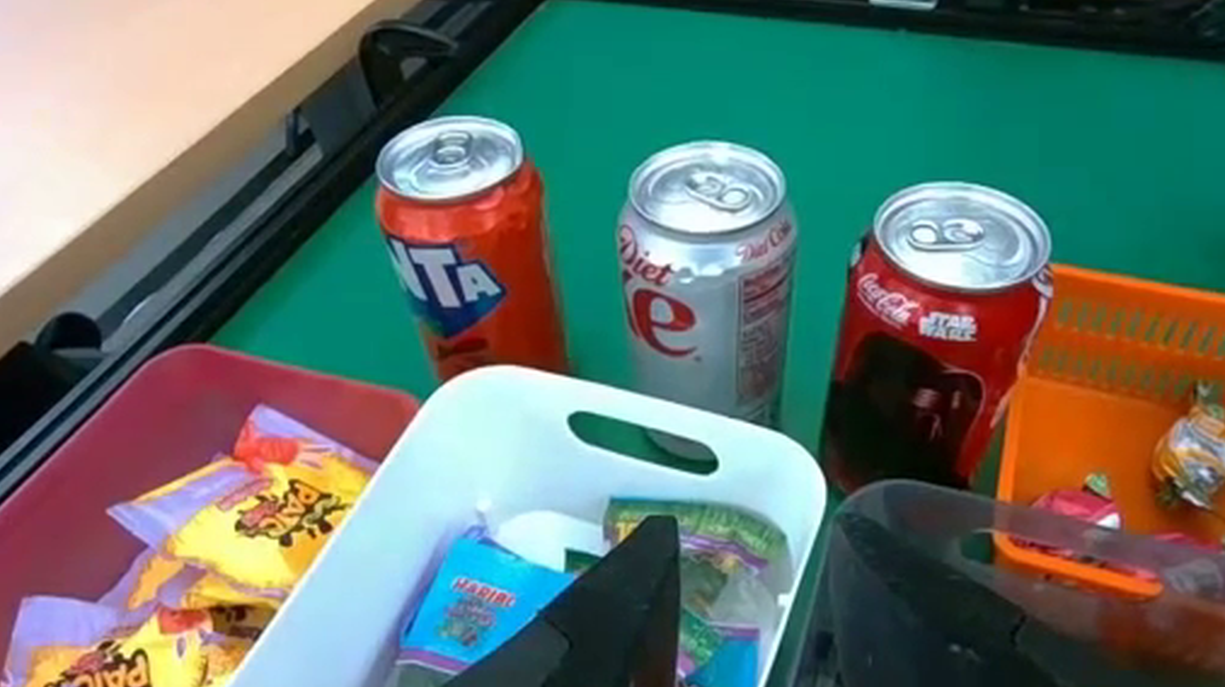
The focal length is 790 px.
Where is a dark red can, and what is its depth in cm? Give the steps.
Pixel: (950, 291)
Edge pixels: (842, 325), (1023, 359)
Size in pixels = sqrt((1023 - 842)^2 + (359 - 325)^2) = 184 px
Physical size ≈ 5.8 cm
Depth = focal length * physical size / size in pixels = 790 * 5.8 / 184 = 24.9 cm
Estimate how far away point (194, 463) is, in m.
0.324
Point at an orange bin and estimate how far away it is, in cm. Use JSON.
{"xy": [1139, 337], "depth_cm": 33.7}
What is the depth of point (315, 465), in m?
0.318
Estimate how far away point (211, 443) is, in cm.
32.6
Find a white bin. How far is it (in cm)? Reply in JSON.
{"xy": [492, 455], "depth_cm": 29.6}
